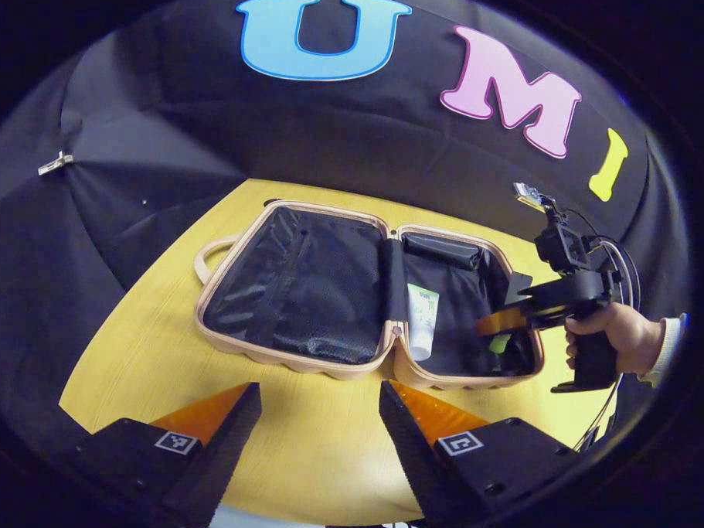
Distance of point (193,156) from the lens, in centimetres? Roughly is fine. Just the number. 49
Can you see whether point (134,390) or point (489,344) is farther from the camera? point (489,344)
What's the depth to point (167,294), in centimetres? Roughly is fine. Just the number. 31
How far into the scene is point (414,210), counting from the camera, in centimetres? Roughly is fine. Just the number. 64
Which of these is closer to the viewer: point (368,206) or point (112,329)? point (112,329)
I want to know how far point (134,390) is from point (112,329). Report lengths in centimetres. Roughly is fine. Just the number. 12
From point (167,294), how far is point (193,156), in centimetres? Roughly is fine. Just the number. 43
